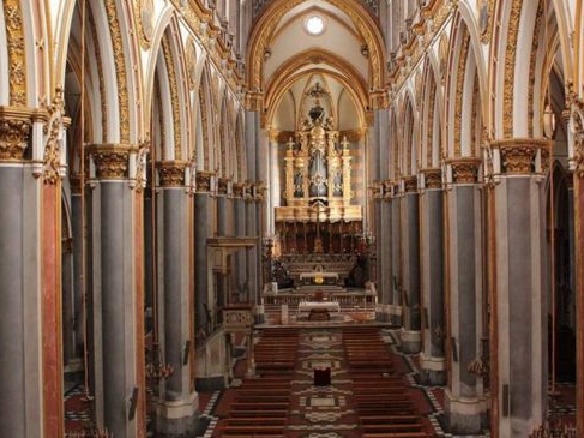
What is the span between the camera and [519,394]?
1284cm

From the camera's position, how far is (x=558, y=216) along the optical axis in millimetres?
26652

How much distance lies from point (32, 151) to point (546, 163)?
8.46 m

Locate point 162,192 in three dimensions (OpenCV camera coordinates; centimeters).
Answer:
(-281, -57, 1699)

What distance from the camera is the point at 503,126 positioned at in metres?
12.9

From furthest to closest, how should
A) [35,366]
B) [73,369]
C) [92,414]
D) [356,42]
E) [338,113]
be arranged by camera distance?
1. [338,113]
2. [356,42]
3. [73,369]
4. [92,414]
5. [35,366]

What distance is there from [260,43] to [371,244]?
14025 millimetres

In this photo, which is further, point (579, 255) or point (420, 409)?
point (420, 409)

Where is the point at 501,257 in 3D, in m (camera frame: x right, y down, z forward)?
(3.51, 0.64, 13.02)

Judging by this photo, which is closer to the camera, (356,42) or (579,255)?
(579,255)

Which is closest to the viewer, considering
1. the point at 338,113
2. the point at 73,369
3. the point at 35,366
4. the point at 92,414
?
the point at 35,366

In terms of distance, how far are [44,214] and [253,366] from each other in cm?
1571

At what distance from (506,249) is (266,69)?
28.0 meters

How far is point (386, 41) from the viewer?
104ft

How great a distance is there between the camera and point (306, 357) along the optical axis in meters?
26.9

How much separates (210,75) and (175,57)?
524 cm

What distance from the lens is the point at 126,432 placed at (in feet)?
42.5

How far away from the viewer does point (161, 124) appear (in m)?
16.8

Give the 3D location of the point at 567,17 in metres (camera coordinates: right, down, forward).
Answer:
(3.33, -2.43, 9.29)

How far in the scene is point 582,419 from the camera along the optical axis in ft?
30.7

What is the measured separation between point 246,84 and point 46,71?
2393 centimetres

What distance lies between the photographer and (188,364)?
57.4ft

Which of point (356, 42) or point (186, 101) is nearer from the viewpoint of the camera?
point (186, 101)
